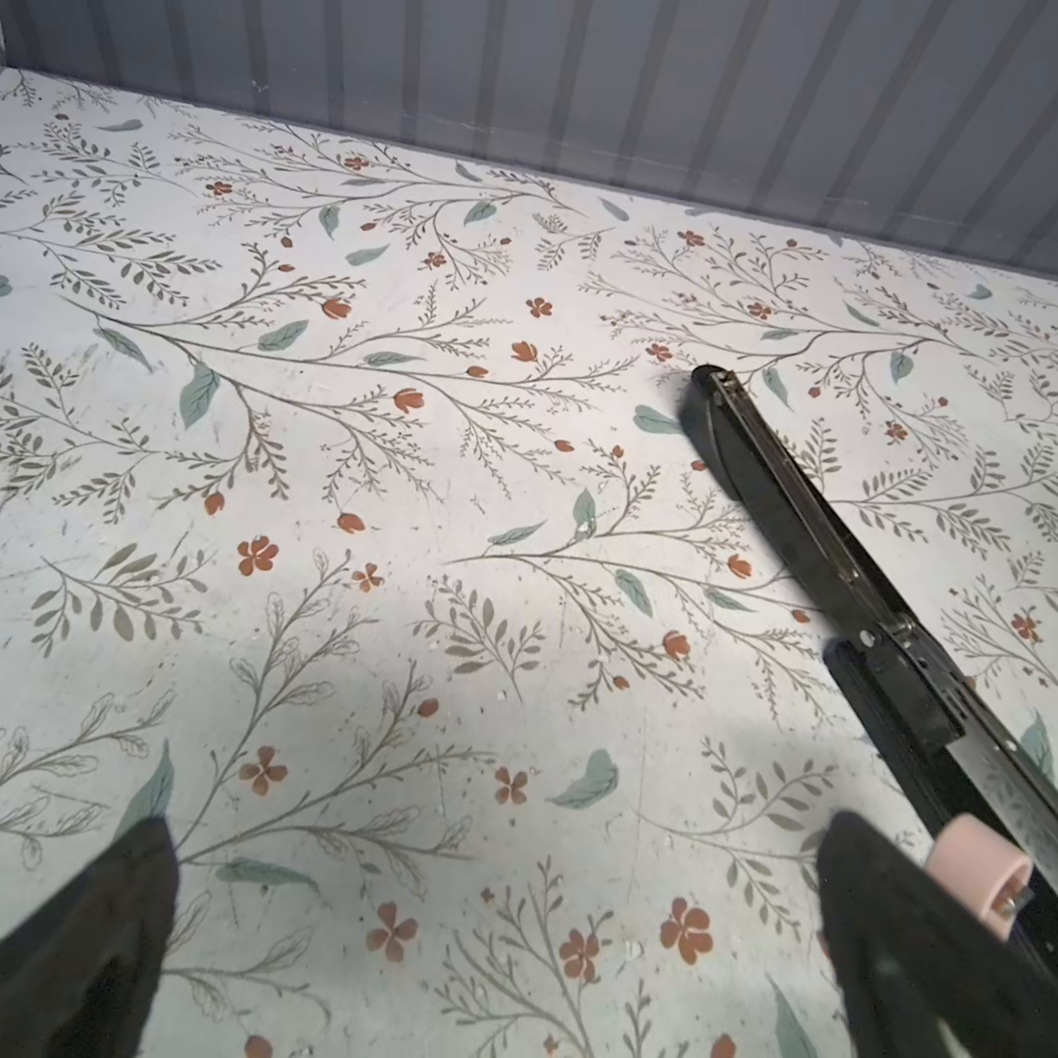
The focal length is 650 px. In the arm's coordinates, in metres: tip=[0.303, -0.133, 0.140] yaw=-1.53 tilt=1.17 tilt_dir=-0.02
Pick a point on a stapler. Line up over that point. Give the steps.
Stapler: pixel (871, 622)
Going straight down, the gripper lands at: (423, 964)
Gap right in the picture ≈ 0.168 m
Gap up in the picture ≈ 0.102 m
Picture right, in the arm's axes = (cos(yaw), sin(yaw)) = (cos(-1.53), sin(-1.53)) = (0.041, -0.999)
Picture up, in the arm's axes = (-sin(yaw), cos(yaw)) = (0.999, 0.041)
Move = gap right × picture right + gap up × picture up = 0.168 × (0.041, -0.999) + 0.102 × (0.999, 0.041) = (0.109, -0.164) m
Goal = tip + move = (0.303, -0.133) + (0.109, -0.164) = (0.412, -0.297) m
Distance to move = √(0.109² + (-0.164)²) = 0.197 m
Lined up already (within 0.02 m)? 0.197 ≥ 0.02, so no
